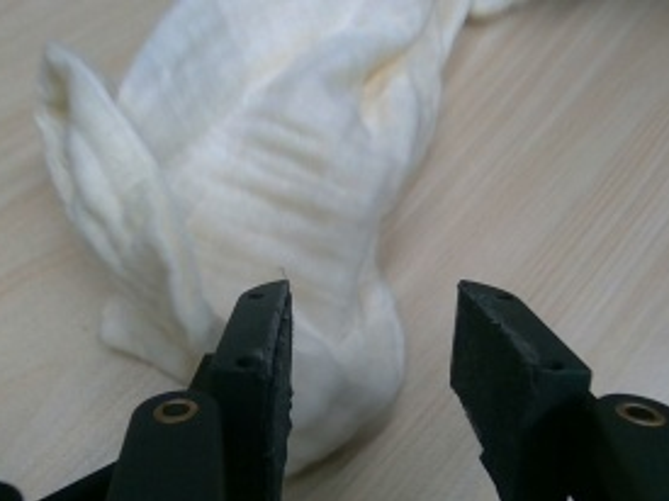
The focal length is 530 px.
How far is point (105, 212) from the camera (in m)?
0.126
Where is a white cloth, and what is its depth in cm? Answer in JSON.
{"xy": [229, 171], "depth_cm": 15.4}
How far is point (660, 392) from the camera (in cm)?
14.2
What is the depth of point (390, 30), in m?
0.176
